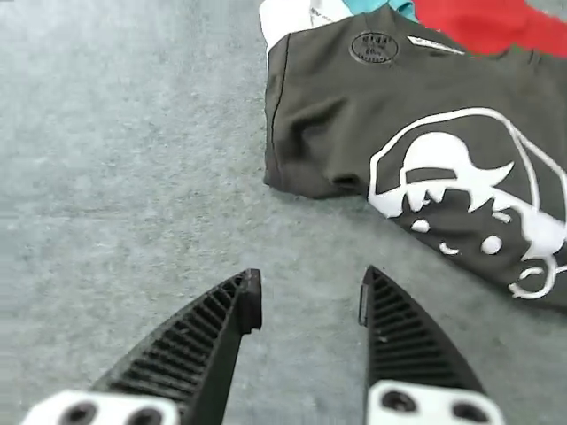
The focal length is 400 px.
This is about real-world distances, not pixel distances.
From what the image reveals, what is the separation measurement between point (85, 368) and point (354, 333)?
0.162 meters

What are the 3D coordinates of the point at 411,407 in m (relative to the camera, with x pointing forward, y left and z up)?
(0.071, -0.024, -0.035)

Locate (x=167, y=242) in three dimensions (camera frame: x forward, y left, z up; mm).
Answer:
(278, 74, -23)

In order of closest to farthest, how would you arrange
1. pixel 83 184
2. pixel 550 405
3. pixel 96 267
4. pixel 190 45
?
pixel 550 405 → pixel 96 267 → pixel 83 184 → pixel 190 45

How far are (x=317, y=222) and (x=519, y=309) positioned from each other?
0.132 metres

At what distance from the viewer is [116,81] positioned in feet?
1.182

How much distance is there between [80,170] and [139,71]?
0.363ft

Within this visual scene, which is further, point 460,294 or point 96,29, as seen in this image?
point 96,29

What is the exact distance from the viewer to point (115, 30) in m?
0.395

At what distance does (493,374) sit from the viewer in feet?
0.739

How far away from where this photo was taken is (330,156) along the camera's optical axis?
0.885 ft

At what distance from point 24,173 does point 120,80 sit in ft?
0.376

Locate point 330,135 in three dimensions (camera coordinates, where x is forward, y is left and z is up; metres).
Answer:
(0.274, -0.038, 0.050)

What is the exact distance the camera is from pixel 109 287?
0.265m

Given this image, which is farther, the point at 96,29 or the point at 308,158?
the point at 96,29

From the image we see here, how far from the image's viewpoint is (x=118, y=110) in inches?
13.52

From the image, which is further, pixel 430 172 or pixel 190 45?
pixel 190 45

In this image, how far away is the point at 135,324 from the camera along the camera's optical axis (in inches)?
9.92

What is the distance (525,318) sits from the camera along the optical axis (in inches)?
9.39

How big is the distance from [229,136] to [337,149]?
0.316ft

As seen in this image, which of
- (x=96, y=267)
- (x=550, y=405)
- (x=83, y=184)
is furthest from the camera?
(x=83, y=184)

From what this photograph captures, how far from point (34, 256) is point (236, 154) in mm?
159

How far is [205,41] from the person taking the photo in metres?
0.379
